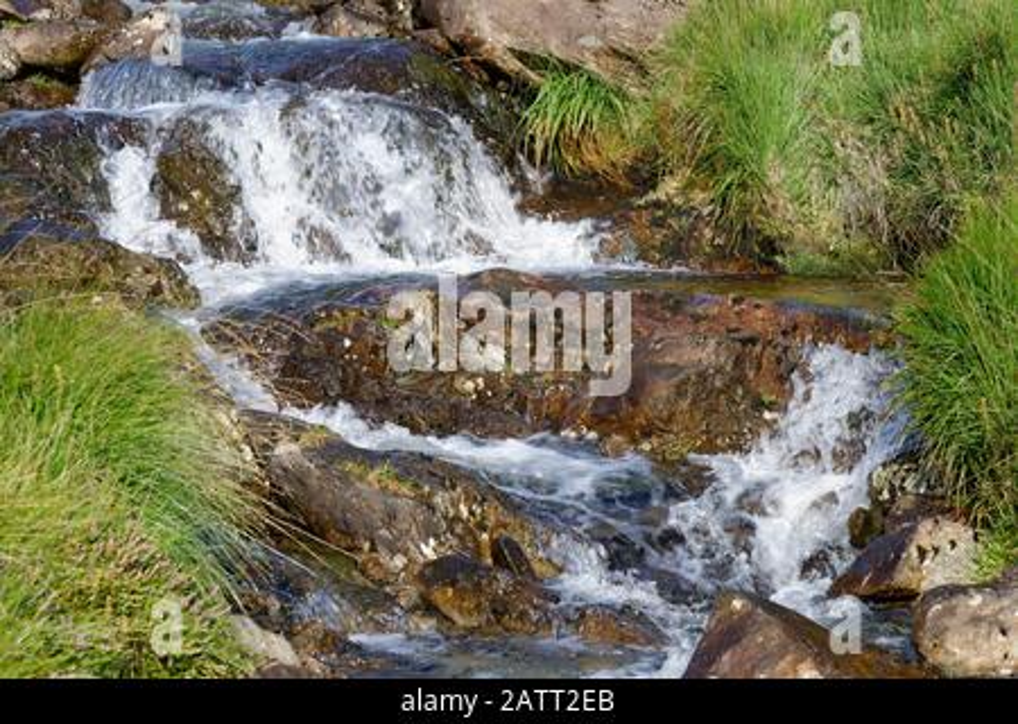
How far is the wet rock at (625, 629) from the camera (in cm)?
720.7
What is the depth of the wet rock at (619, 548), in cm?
825.0
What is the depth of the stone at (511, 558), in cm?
786.3
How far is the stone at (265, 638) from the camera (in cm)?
588.3
